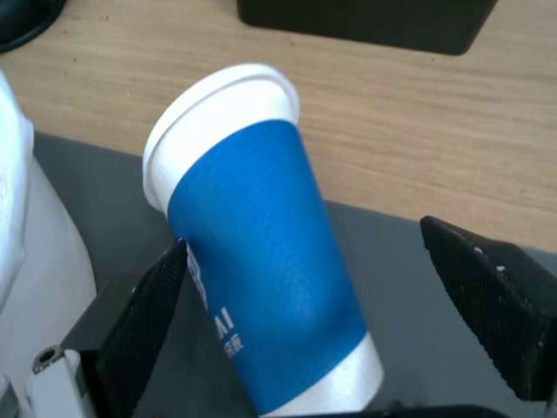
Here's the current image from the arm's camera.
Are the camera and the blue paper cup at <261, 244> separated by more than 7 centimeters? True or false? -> true
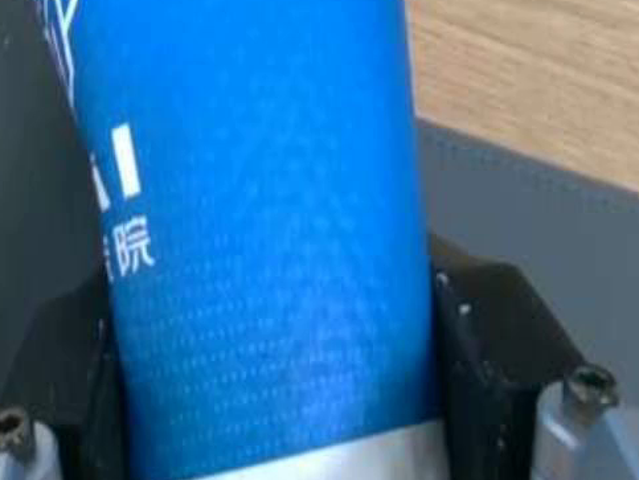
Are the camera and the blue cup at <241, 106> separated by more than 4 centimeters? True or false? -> true
